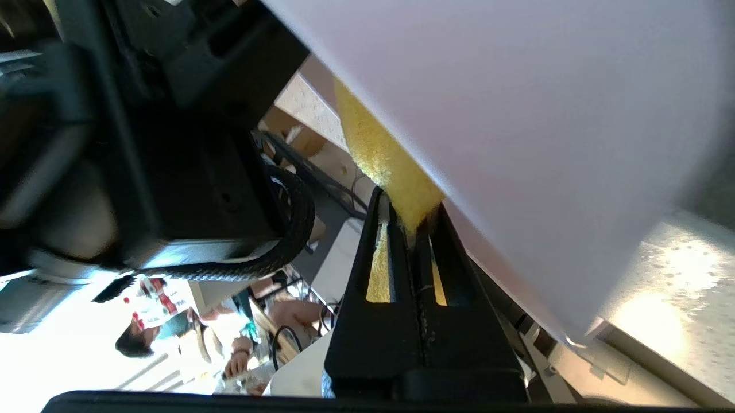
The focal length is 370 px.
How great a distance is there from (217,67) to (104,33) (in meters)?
0.043

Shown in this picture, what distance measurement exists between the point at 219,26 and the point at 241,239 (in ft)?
0.213

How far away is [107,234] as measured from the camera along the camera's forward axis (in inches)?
4.92

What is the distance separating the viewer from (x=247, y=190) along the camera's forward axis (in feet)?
0.435

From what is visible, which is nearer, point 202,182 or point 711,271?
point 202,182

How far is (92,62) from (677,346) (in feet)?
1.181

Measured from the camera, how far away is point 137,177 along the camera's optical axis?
10.1 cm

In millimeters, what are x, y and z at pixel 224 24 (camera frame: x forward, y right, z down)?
(106, -41, -53)

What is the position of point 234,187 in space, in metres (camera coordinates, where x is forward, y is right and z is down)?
(0.128, -0.046, -0.007)

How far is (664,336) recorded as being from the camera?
257mm

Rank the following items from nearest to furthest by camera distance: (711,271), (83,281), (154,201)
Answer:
(154,201) < (83,281) < (711,271)

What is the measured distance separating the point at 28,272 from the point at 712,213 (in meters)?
0.346

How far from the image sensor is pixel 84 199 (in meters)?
0.117

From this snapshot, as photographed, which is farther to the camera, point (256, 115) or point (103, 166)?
point (256, 115)

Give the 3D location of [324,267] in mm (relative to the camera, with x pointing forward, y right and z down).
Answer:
(528, -63, 84)

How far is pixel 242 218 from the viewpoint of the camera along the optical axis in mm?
126

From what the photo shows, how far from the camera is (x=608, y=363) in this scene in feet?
3.929

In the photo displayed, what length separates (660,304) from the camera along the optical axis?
0.818 ft

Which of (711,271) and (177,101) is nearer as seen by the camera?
(177,101)

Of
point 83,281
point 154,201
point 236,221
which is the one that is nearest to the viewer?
point 154,201

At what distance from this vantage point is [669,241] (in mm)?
227

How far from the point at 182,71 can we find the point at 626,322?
32.2cm

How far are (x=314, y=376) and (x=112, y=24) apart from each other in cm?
26.0
